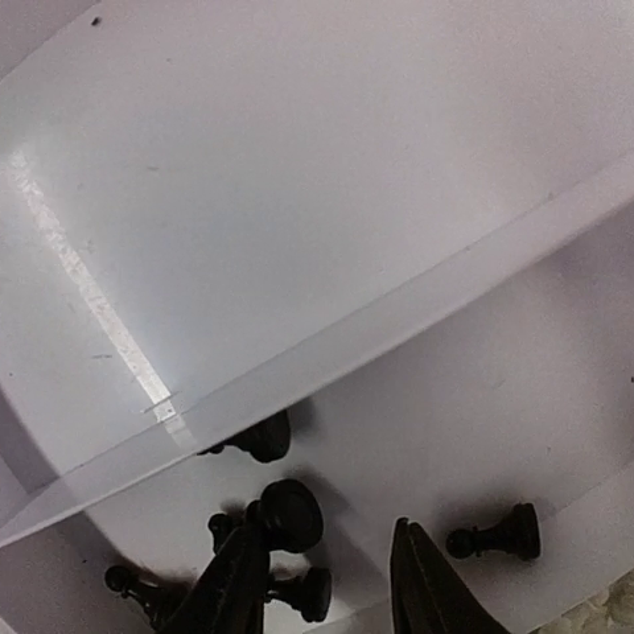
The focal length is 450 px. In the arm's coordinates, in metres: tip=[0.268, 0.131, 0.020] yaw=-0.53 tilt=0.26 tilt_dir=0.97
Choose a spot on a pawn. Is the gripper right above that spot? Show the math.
Pawn: pixel (517, 535)
Going straight down, the gripper lands at: (325, 532)
Offset right in the image ≈ 0.048 m
Offset up in the image ≈ -0.005 m
Image right, in the arm's axes = (cos(yaw), sin(yaw)) = (cos(-0.53), sin(-0.53)) = (0.863, -0.506)
Image up, in the arm's axes = (-sin(yaw), cos(yaw)) = (0.506, 0.863)
Move = offset right × image right + offset up × image up = 0.048 × (0.863, -0.506) + (-0.005) × (0.506, 0.863) = (0.039, -0.029) m
Goal = tip + move = (0.268, 0.131) + (0.039, -0.029) = (0.307, 0.102) m
Distance to move = √(0.039² + (-0.029)²) = 0.049 m
Lined up (within 0.02 m)? 0.049 ≥ 0.02, so no
